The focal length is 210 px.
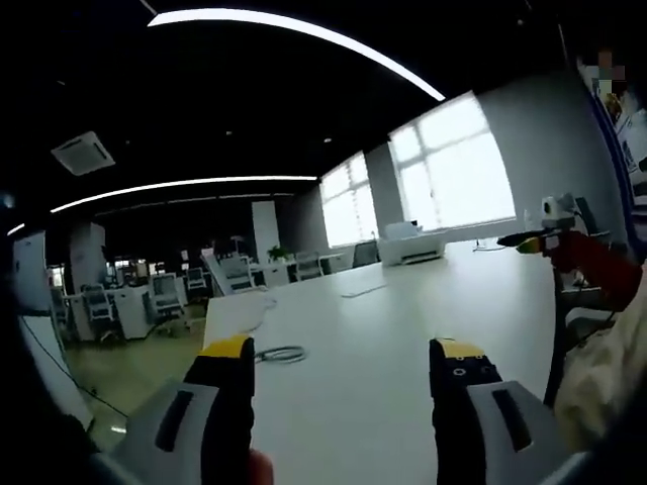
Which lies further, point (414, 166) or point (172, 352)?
point (414, 166)

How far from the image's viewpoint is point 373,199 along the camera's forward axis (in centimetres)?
365.0

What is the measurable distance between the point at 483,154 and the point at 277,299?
279.3cm

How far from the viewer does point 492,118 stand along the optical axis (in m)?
1.82

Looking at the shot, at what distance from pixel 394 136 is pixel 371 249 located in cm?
190.8

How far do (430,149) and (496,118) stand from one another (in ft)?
3.76

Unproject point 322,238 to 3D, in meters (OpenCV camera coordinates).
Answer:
(-0.369, -0.080, 5.130)

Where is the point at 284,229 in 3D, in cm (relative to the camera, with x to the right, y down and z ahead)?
(-163.3, -37.7, 630.8)

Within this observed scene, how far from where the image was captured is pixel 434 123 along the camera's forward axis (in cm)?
252.6

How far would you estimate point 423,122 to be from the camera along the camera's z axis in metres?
2.66

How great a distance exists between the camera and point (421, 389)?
0.18 meters

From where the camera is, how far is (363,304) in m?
0.57

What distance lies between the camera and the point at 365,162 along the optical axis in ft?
12.12

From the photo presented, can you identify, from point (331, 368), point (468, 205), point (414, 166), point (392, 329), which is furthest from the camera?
point (414, 166)

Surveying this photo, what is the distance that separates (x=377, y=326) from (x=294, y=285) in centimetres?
78.8

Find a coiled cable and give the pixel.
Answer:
(279, 355)

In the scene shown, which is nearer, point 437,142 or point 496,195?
point 496,195

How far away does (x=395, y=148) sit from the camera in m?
3.16
